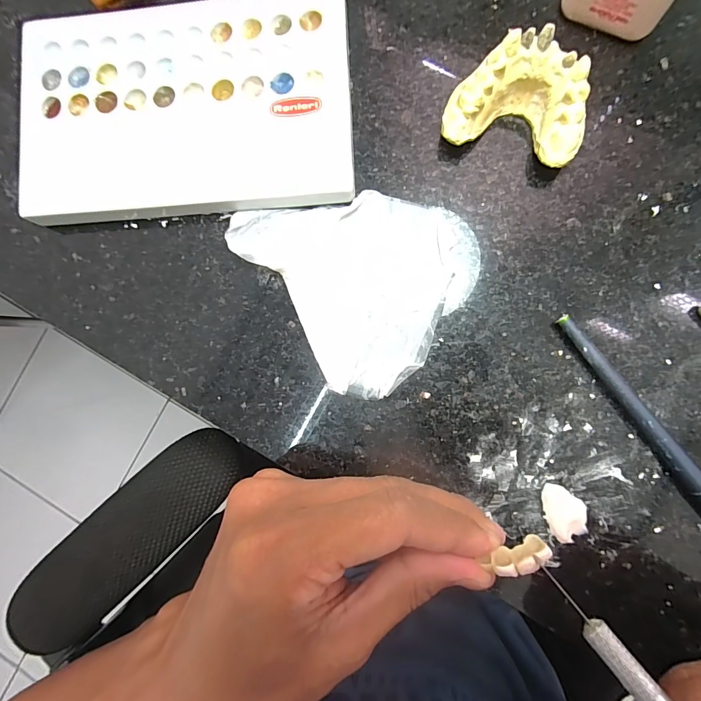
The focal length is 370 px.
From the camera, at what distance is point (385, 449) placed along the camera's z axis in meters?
0.161

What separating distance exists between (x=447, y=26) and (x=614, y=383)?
174mm

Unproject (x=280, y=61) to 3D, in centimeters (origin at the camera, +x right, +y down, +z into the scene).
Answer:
(-3.0, -12.7, 16.7)

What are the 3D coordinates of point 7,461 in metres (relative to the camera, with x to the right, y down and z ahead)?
(-0.990, 0.323, 1.117)

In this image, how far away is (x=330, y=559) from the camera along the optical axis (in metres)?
0.107

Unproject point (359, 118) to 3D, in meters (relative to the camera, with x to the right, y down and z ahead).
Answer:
(0.005, -0.106, 0.172)

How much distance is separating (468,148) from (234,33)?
0.116 metres

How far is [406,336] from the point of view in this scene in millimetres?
163

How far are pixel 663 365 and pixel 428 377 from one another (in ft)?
0.319

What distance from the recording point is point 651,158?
154 mm

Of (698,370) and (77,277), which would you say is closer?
(698,370)

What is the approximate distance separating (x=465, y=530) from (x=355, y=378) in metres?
0.073

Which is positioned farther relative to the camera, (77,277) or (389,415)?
(77,277)

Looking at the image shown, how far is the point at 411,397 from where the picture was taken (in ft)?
0.529

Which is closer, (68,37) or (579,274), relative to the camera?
(579,274)

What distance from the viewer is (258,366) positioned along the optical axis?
17.0 centimetres

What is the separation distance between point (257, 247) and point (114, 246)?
0.239 feet

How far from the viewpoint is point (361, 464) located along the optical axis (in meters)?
0.162

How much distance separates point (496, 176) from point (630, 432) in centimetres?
12.3

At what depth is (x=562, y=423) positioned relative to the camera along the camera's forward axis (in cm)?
15.2

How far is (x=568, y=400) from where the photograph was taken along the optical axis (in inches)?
6.00
